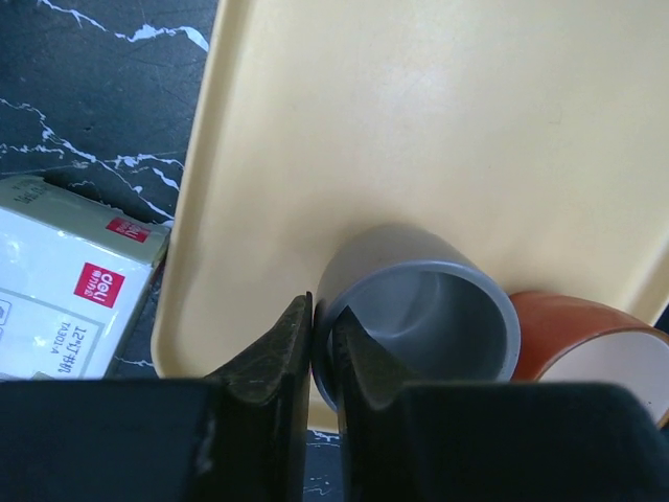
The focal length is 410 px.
(1) Is the spot at (529,65) less than 0.2 m away from where the picture was taken? (Y/N)
Solution: Y
(2) How far into the scene is the spot at (38,172), counting from the camera? Use a full sentence.
Solution: The camera is separated from the spot at (38,172) by 0.147 m.
(3) What's the depth to the spot at (49,311)? Use a full sentence.
Solution: Measured from the camera, the spot at (49,311) is 0.130 m away.
(4) Answer this for the image: the spot at (488,164) closer to the camera than the spot at (248,363)? (Y/N)
Solution: N
(5) What distance separates the spot at (488,164) from the spot at (248,363)? Reply in plain English.
Solution: Straight-line distance, the spot at (488,164) to the spot at (248,363): 0.128 m.
(6) Depth of the spot at (263,207) from the viewer? Use a full sentence.
Solution: The spot at (263,207) sits 0.159 m from the camera.
(7) If I'm looking through this camera, how far away is the spot at (309,86)? Use a full sentence.
Solution: From the lens, the spot at (309,86) is about 0.145 m away.
(8) Measure the straight-line distance from the spot at (309,86) to the spot at (263,207). Use a full sentence.
Solution: The distance from the spot at (309,86) to the spot at (263,207) is 0.048 m.
